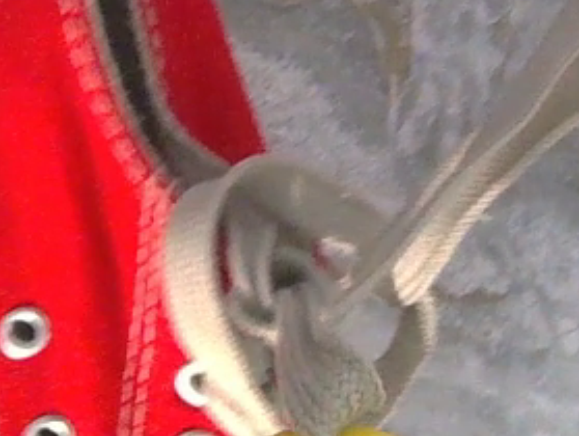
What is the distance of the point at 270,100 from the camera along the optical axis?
0.216 m

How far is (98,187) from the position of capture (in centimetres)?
13.5

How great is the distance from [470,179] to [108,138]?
0.189 feet

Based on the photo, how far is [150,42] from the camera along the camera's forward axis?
0.469 feet

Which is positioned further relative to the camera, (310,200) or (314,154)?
(314,154)

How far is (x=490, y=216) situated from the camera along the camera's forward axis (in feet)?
0.849

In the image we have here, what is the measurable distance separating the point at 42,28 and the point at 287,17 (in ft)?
0.339

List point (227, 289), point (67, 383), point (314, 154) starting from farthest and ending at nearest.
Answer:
point (314, 154)
point (67, 383)
point (227, 289)

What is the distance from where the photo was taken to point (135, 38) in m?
0.139

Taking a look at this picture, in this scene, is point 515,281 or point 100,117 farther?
point 515,281

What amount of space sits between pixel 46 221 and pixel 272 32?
10.3 centimetres

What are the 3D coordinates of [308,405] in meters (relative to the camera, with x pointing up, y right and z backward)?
(-0.022, 0.002, -0.098)

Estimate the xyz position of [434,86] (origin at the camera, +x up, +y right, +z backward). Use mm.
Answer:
(41, 45, -249)

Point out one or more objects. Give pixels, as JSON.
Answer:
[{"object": "white lace", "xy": [304, 364]}]

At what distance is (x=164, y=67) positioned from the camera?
0.147 m

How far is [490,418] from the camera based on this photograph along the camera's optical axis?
25.3 centimetres

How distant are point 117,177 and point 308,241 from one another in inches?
1.34

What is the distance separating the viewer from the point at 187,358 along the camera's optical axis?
0.468 ft
